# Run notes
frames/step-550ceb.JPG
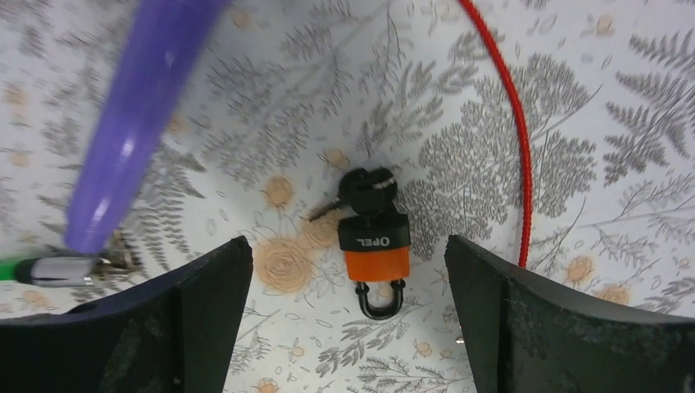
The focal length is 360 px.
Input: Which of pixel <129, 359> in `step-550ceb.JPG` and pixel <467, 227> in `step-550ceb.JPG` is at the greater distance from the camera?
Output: Pixel <467, 227> in `step-550ceb.JPG`.
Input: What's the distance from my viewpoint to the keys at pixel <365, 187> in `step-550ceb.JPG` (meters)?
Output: 0.218 metres.
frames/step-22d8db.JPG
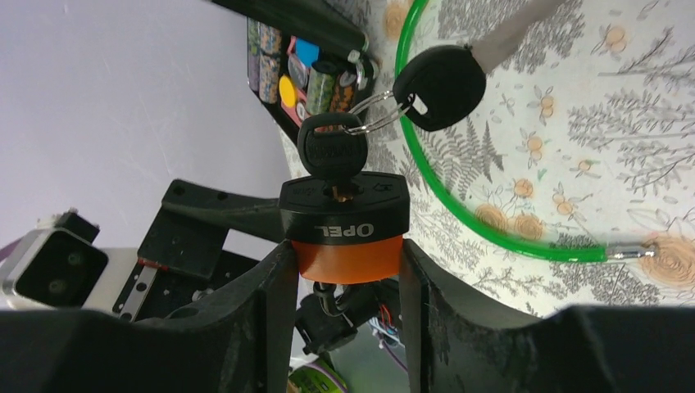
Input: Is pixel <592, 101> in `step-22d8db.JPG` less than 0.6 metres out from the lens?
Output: Yes.
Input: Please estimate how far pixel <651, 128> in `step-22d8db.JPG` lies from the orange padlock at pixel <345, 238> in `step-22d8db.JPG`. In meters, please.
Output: 0.242 metres.
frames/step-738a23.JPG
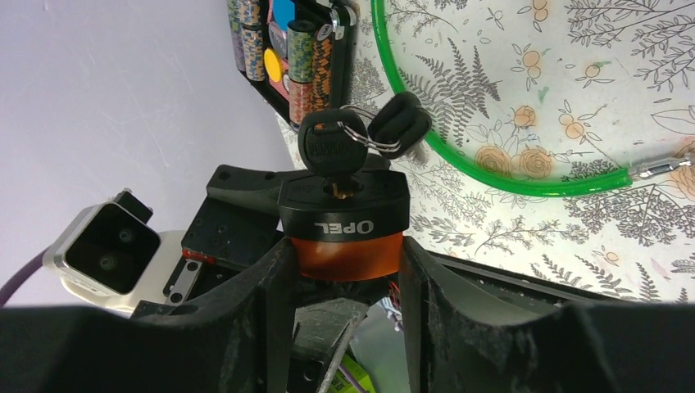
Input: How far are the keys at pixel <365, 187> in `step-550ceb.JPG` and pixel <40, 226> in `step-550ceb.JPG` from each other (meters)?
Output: 0.233 metres.
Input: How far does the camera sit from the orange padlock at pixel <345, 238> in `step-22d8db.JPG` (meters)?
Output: 0.121 metres.
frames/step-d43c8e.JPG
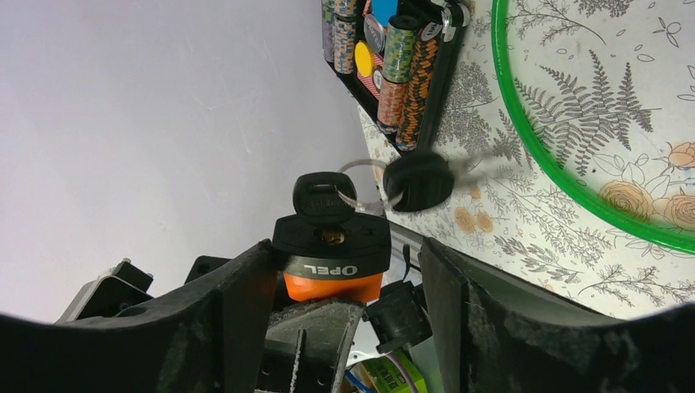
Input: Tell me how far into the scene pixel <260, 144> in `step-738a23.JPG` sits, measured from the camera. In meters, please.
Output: 0.775 metres.
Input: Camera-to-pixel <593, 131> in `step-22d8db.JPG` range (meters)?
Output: 0.264 metres.
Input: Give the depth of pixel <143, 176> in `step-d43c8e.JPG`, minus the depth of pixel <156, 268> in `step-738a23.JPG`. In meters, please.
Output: 0.431 metres.
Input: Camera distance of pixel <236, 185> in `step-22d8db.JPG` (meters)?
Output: 0.775 metres.
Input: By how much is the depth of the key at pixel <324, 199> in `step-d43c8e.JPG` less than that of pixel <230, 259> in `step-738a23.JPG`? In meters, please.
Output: 0.081 metres.
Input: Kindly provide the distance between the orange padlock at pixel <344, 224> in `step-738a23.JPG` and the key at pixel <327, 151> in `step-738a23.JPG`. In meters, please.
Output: 0.025 metres.
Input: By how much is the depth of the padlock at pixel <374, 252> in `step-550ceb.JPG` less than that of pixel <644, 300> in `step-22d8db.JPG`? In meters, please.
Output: 0.051 metres.
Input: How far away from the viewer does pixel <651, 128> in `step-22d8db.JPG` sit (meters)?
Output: 0.235 metres.
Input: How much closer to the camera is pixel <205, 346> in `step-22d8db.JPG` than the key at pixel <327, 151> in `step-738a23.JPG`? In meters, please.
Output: 0.060 metres.
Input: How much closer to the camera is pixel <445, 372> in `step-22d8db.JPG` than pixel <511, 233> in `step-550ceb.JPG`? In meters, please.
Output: 0.171 metres.
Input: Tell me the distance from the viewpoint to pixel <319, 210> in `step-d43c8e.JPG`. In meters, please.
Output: 0.124 metres.
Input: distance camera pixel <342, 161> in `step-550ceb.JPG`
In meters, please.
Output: 0.231 metres.
